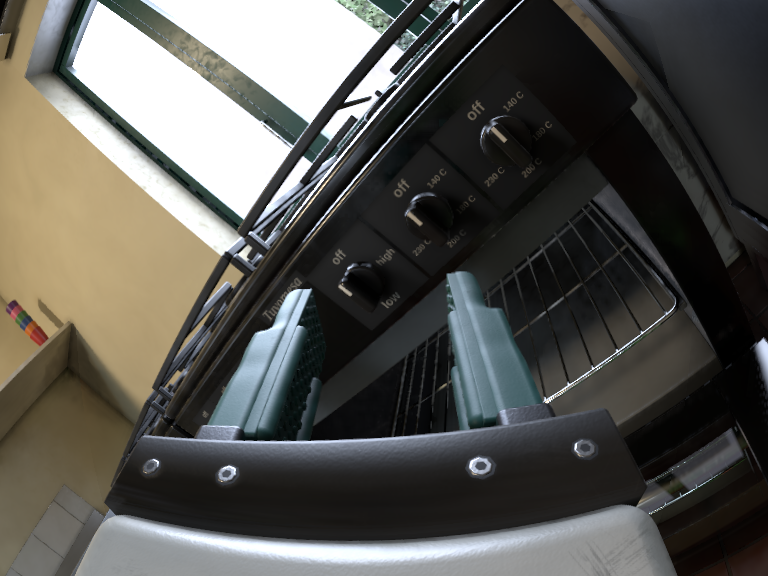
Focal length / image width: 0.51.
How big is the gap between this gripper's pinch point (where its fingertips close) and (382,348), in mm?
196

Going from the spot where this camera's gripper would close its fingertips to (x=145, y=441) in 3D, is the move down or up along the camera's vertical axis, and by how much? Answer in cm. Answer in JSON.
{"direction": "down", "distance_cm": 2.3}

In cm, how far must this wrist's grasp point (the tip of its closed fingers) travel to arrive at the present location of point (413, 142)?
11.6

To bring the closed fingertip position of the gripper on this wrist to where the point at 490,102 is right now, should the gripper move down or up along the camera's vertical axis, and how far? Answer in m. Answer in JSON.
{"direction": "up", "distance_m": 0.114}

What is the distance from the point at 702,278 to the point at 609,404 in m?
0.188

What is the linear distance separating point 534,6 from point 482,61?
46 mm

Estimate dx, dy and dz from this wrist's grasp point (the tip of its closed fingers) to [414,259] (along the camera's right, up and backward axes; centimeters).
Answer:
(2.0, 2.8, -10.3)

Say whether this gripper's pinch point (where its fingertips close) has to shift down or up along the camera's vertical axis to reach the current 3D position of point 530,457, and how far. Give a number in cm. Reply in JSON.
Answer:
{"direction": "down", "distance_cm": 1.8}

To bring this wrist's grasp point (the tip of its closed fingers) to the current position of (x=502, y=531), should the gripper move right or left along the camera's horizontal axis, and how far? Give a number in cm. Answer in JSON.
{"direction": "right", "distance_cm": 1.7}

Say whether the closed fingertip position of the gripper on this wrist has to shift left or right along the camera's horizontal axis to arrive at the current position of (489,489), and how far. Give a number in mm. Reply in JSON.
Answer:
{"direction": "right", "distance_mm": 16}

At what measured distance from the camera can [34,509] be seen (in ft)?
3.313

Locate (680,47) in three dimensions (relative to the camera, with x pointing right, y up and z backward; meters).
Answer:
(0.412, 0.334, -0.363)

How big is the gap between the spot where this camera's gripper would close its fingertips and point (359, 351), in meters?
0.159

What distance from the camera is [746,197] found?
495 millimetres

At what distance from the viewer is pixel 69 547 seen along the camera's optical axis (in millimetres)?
1022

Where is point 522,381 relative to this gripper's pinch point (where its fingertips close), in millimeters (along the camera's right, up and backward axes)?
(32, -12, 67)

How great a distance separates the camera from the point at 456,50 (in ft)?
0.614

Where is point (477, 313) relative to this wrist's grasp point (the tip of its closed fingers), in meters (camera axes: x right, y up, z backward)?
(0.028, 0.002, 0.039)

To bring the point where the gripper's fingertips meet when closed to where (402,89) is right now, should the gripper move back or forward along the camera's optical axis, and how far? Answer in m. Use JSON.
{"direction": "forward", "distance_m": 0.051}

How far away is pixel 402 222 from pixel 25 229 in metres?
1.738
